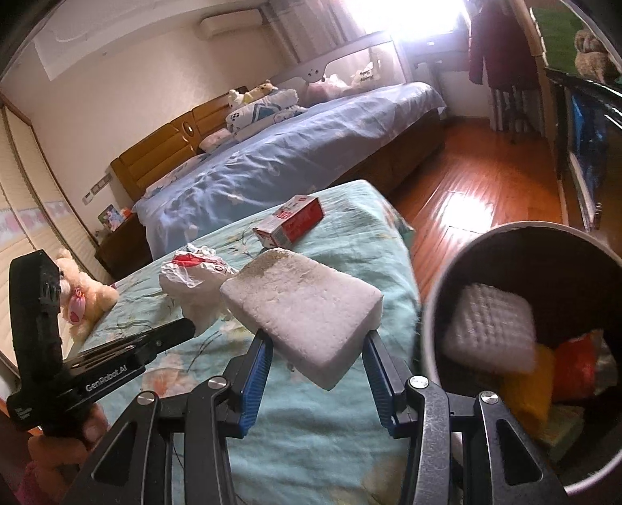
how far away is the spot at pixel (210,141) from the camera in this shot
2.25 metres

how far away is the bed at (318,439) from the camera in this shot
0.13 metres

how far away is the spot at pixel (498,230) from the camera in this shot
0.16 metres

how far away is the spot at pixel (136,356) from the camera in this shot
0.12 metres

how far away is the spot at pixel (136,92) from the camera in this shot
1.75 metres

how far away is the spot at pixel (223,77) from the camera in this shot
2.32 metres

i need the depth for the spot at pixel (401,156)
1.15 metres

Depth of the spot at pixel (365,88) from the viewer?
1.63 metres

